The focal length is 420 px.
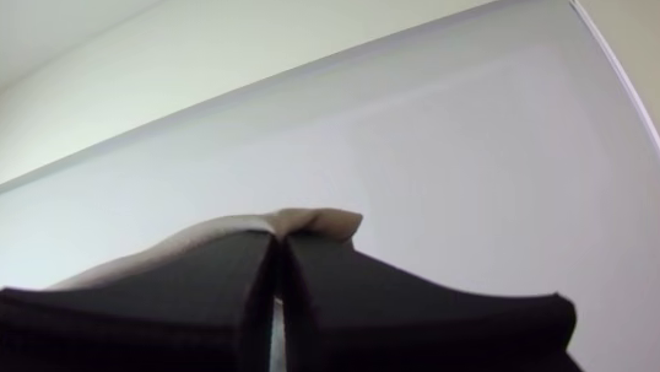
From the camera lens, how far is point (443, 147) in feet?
2.308

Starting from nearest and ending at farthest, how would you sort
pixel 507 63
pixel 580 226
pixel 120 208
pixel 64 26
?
pixel 580 226 < pixel 507 63 < pixel 120 208 < pixel 64 26

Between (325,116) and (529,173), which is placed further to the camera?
(325,116)

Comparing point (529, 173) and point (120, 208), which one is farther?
point (120, 208)

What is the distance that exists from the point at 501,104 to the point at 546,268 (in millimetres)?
293

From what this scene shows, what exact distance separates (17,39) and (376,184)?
107.9 centimetres

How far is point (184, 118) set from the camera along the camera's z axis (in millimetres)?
834

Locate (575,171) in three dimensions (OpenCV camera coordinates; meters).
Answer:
(0.427, -0.010, 0.642)

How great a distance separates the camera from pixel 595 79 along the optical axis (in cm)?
67.0

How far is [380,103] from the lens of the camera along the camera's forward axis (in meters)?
0.747

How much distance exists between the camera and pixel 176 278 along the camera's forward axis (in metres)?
0.061

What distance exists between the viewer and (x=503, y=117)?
27.30 inches

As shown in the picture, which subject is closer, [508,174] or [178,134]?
[508,174]

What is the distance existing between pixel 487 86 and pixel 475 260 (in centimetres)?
30.8

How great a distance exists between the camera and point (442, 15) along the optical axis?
0.758 m

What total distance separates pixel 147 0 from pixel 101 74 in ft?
0.750

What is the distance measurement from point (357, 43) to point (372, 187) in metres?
0.284

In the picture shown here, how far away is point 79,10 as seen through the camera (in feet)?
2.952

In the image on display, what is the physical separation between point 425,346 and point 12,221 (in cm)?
119.3

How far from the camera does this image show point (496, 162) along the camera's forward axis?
67.7cm

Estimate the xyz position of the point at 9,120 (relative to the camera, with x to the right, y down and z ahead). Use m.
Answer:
(-0.975, -0.166, 1.007)

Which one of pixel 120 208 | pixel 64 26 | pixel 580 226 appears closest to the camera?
pixel 580 226

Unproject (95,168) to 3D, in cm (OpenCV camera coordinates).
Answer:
(-53.2, -2.6, 85.7)
